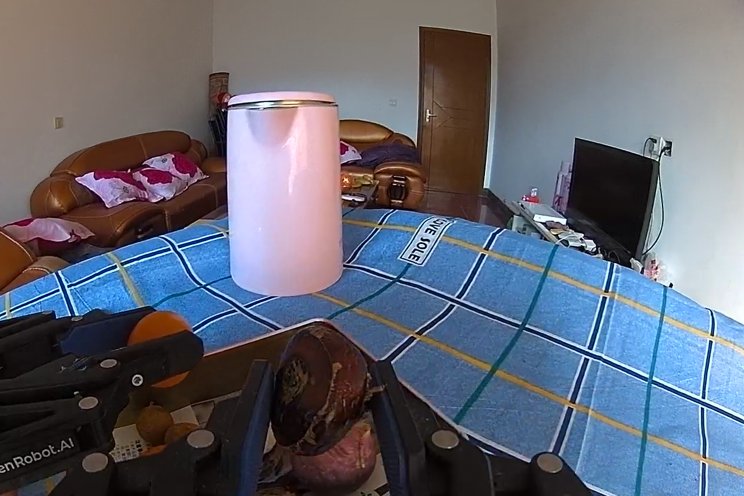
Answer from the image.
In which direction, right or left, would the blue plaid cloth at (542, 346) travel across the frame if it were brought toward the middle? left
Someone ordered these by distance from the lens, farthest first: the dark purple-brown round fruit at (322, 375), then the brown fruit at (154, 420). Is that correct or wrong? wrong
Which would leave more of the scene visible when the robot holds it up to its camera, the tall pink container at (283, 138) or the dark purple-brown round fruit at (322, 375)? the dark purple-brown round fruit
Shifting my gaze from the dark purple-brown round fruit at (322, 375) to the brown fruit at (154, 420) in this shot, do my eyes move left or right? left
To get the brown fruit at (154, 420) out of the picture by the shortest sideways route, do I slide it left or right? left
